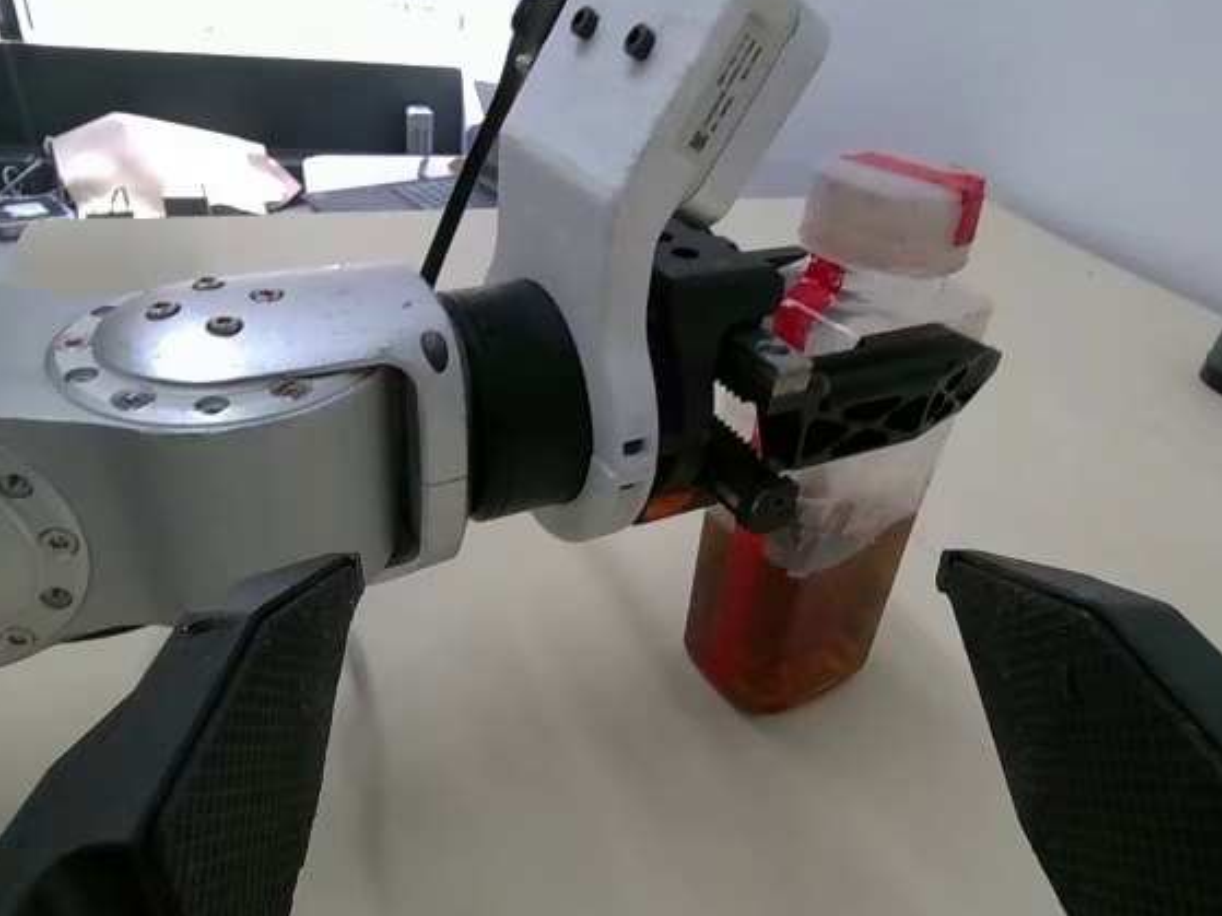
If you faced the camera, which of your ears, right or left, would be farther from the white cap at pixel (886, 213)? right
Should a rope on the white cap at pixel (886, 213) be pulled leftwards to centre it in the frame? yes
